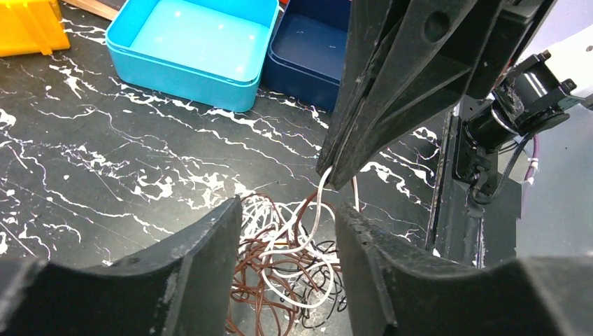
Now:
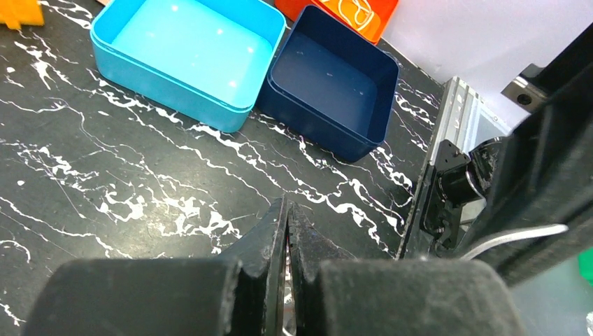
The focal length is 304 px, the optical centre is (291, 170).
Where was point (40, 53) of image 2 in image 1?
[69, 71]
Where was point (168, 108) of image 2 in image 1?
[183, 99]
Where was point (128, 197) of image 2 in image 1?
[157, 179]
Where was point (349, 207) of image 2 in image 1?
[373, 165]
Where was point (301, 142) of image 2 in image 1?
[314, 111]
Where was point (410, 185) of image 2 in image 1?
[434, 138]
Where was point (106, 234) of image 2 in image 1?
[142, 213]
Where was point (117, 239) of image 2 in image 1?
[152, 215]
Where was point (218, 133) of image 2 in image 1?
[232, 114]
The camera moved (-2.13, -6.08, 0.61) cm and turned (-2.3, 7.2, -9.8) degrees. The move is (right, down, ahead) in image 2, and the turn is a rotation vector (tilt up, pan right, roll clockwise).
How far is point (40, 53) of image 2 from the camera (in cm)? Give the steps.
Match in image 1: (69, 71)
Lens distortion: small
Corrected for the turn = (69, 71) rotated by (2.3, -7.2, 9.8) degrees = (24, 1)
Disparity in y = 1 - 53 = -52 px
Pixels from centre = 1 - 170 = -169 px
Depth = (focal length * move down - pixels from centre * move ahead) / disparity = (304 * (-6.08) - (-169) * 0.61) / (-52) = (-1848.32 - (-103.09)) / (-52) = -1745.23 / (-52) = 33.6 cm
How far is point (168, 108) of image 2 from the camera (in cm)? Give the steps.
Match in image 1: (183, 99)
Lens distortion: small
Corrected for the turn = (183, 99) rotated by (2.3, -7.2, 9.8) degrees = (152, 60)
Disparity in y = 60 - 108 = -48 px
Pixels from centre = 60 - 170 = -110 px
Depth = (focal length * move down - pixels from centre * move ahead) / disparity = (304 * (-6.08) - (-110) * 0.61) / (-48) = (-1848.32 - (-67.1)) / (-48) = -1781.22 / (-48) = 37.1 cm
